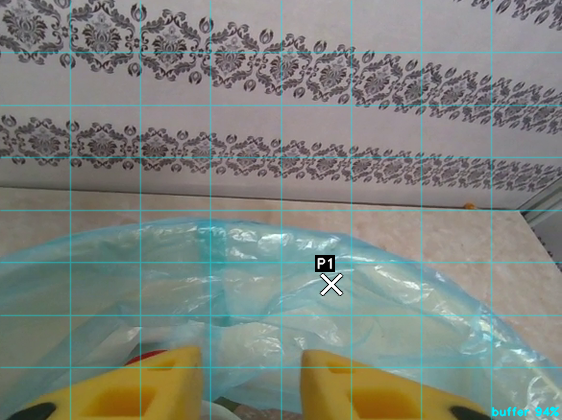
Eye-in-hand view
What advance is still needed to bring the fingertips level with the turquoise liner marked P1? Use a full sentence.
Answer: In the gripper's forward direction, the gap from the tips to the turquoise liner marked P1 measures 7.3 cm.
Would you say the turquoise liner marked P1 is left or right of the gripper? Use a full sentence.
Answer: Relative to the end effector, the turquoise liner marked P1 falls on the right.
